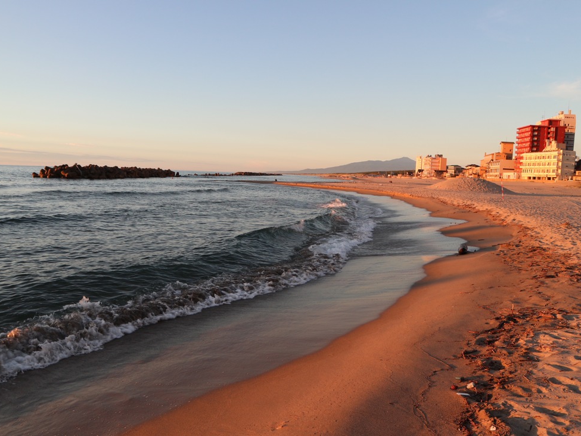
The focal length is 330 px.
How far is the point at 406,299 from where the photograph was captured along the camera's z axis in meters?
7.07

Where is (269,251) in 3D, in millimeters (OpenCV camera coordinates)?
(-754, 1230, 11775)

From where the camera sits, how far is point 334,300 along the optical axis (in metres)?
7.18

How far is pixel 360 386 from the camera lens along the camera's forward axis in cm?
382

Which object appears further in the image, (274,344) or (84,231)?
(84,231)

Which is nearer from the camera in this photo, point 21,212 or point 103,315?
point 103,315

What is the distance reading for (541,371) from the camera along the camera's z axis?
146 inches

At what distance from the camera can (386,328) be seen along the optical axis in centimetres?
559

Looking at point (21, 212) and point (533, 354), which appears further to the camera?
point (21, 212)

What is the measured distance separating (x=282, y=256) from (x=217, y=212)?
11297 mm

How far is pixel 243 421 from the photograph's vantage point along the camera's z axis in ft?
10.8

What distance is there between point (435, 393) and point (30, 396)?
4669 mm

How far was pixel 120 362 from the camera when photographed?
4671mm

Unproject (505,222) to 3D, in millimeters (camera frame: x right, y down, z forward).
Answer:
(10625, 241, 16214)

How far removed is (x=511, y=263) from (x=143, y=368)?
9226 mm

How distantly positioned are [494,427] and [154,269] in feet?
26.3

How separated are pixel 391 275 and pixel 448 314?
3176 mm

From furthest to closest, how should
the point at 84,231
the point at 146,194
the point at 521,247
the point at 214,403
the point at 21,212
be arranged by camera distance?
the point at 146,194, the point at 21,212, the point at 84,231, the point at 521,247, the point at 214,403

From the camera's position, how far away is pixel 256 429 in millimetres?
3147

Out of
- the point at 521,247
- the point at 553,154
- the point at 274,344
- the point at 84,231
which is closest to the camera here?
the point at 274,344

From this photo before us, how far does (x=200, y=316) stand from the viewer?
21.0 ft

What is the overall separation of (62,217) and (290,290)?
14.8 m

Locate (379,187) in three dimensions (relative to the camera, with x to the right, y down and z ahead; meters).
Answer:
(16.06, -5.44, 58.83)
